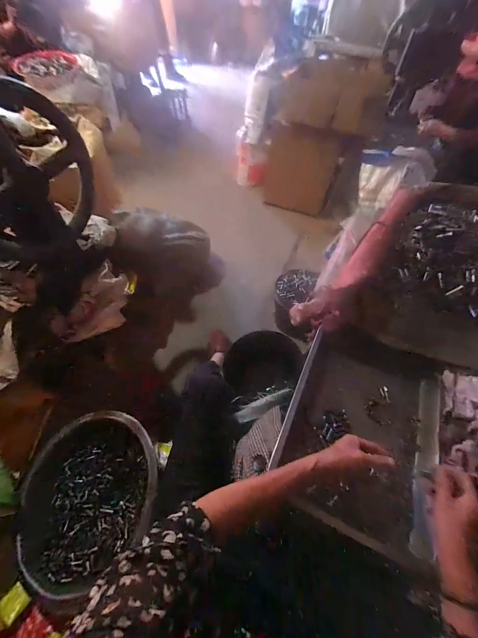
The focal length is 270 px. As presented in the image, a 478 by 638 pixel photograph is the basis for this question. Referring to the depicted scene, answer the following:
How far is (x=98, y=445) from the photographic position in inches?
32.06

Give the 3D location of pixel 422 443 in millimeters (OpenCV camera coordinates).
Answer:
(352, 238, 518)

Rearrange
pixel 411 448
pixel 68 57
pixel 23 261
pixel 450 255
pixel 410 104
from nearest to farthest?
1. pixel 411 448
2. pixel 450 255
3. pixel 23 261
4. pixel 410 104
5. pixel 68 57

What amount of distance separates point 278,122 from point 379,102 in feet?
1.686

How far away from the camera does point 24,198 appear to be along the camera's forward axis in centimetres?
68.3

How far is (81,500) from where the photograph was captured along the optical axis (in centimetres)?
74.5

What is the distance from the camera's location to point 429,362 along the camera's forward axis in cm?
59.6

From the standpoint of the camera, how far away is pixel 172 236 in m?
1.192

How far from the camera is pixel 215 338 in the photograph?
1.104 metres

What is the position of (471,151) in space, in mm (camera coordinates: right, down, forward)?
(1103, -792, 1281)

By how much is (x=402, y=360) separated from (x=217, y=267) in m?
0.987

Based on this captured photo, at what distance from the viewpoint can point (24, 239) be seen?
73.0 cm

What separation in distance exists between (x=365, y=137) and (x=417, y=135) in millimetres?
236

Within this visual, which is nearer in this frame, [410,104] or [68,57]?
[410,104]

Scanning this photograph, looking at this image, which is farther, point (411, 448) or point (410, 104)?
point (410, 104)

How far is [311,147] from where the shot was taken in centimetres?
147.0

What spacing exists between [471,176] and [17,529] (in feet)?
7.097

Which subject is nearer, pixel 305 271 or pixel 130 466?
pixel 130 466

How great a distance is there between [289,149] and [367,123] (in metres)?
0.423

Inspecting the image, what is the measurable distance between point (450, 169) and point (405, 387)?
1.399m

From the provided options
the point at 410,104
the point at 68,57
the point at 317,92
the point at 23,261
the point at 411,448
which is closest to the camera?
the point at 411,448

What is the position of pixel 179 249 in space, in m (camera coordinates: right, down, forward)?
(-0.272, -0.317, 1.227)

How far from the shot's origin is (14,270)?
0.737 metres
